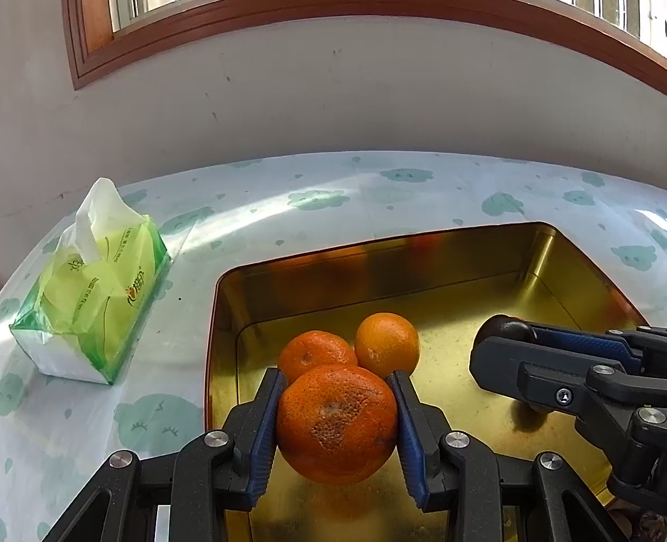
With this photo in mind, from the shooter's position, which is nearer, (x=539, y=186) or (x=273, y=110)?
(x=539, y=186)

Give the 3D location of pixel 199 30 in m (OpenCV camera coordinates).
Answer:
(-0.232, -0.425, 0.419)

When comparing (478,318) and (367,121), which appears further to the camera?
(367,121)

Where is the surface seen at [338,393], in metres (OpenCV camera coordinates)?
(0.002, 0.036, 0.093)

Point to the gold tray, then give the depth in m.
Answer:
(466,273), 0.224 m

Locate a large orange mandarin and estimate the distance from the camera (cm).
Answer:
(337, 424), 8.5 cm

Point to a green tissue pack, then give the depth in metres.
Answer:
(93, 294), 0.174 metres

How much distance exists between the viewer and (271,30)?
433 millimetres

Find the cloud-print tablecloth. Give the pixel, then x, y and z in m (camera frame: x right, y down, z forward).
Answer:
(70,421), at (-0.180, 0.098, 0.149)

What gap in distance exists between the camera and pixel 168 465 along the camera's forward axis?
6.7 cm

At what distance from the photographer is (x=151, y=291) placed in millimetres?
236

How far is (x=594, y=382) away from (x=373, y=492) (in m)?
0.111

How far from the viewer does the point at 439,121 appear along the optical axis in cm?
51.7

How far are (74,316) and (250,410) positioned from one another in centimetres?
15.6

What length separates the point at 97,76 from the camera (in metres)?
0.449

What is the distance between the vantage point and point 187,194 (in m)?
0.391

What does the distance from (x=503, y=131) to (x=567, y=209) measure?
0.868 ft

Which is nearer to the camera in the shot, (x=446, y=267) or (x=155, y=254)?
(x=446, y=267)

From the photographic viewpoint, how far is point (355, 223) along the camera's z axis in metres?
0.305

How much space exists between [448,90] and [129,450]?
0.625 m

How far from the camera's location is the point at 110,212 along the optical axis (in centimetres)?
19.4
